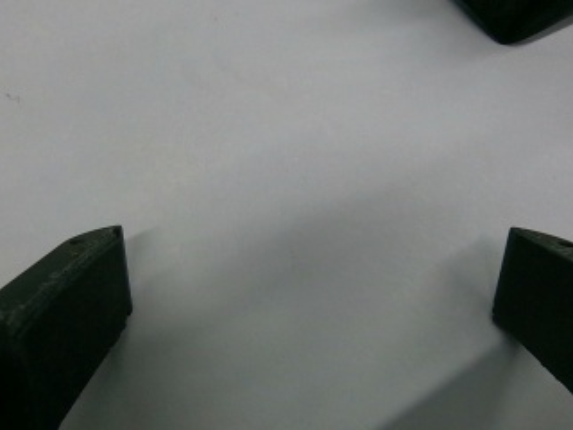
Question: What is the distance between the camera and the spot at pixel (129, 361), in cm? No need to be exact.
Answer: approx. 9 cm

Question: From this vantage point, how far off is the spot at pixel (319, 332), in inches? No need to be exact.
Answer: approx. 4 in

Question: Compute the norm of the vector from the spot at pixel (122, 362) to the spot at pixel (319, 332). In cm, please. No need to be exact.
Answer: approx. 5 cm

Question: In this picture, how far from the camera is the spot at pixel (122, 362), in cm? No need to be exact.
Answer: approx. 9 cm

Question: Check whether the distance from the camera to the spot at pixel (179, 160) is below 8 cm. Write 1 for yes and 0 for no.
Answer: 0

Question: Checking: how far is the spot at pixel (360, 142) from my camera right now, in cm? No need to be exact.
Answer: approx. 12 cm

